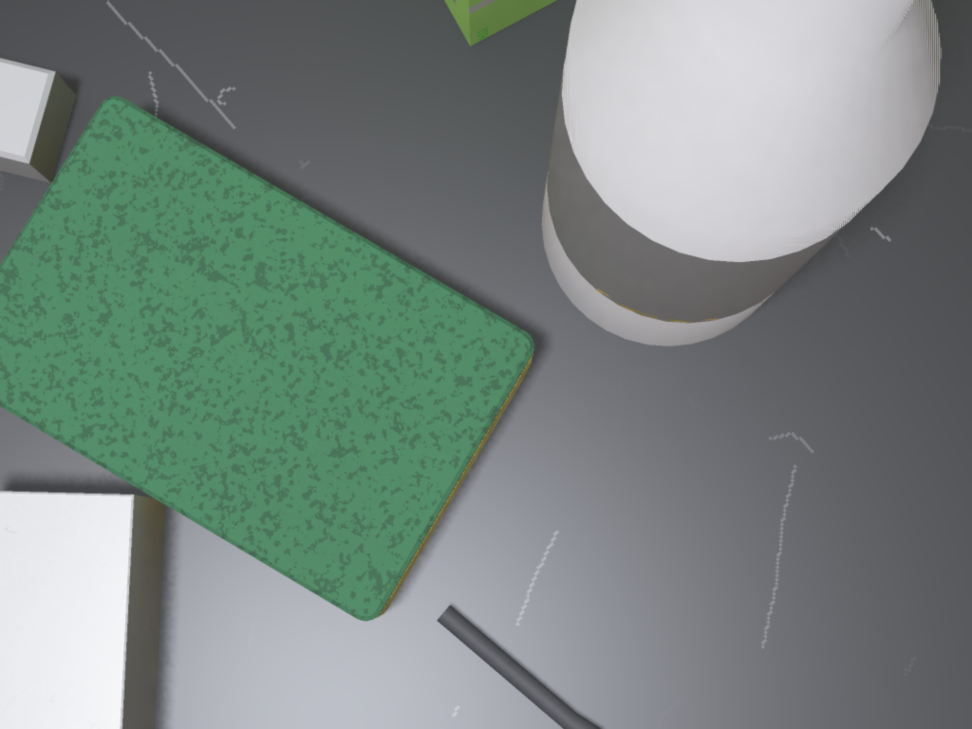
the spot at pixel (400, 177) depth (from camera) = 415 mm.
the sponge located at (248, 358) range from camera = 378 mm.
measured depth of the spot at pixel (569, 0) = 420 mm.
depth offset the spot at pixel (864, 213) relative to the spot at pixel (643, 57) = 161 mm.
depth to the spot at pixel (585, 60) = 271 mm.
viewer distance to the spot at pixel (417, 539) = 374 mm.
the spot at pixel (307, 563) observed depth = 373 mm.
